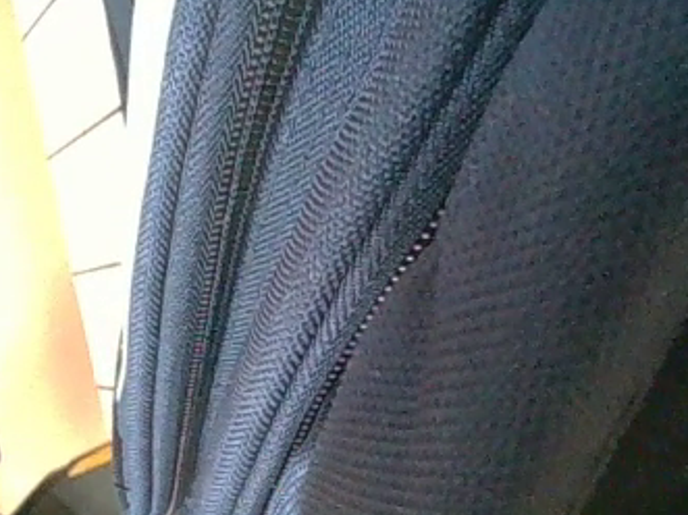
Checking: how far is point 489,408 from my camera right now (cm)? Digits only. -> 5.6
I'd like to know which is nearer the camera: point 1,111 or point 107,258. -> point 107,258
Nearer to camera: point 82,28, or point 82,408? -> point 82,28
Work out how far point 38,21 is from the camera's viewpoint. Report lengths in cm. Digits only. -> 66.9
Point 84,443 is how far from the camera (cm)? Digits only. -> 74.8
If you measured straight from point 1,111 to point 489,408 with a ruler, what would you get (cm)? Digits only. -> 76.9
